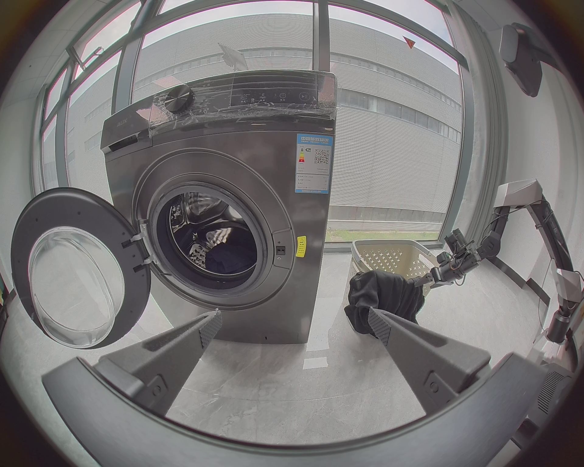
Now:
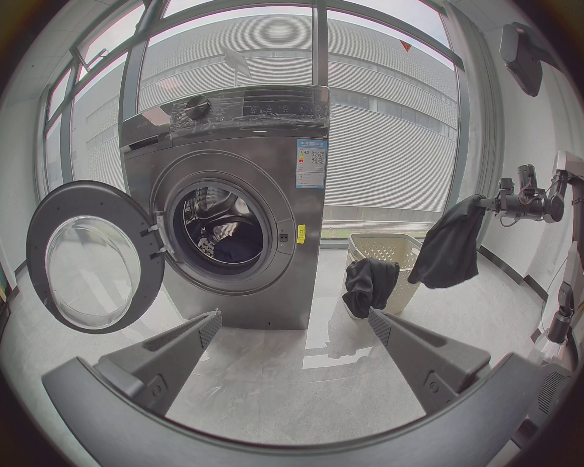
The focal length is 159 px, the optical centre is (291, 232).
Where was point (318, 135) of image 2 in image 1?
[322, 128]
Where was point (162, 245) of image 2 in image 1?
[147, 256]
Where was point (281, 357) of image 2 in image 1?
[279, 373]
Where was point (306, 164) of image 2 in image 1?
[307, 164]
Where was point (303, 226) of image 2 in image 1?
[303, 238]
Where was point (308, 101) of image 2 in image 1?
[311, 88]
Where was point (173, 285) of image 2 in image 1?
[162, 297]
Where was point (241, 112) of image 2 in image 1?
[229, 102]
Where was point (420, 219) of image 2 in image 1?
[420, 219]
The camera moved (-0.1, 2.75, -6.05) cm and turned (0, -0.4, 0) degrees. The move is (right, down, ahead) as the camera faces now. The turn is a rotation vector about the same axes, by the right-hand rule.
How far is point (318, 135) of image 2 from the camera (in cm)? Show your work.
In image 1: (322, 128)
Lens distortion: too large to triangulate
Estimated depth ≈ 31.6 cm
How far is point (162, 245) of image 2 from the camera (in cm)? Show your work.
In image 1: (147, 256)
Lens distortion: too large to triangulate
Estimated depth ≈ 43.1 cm
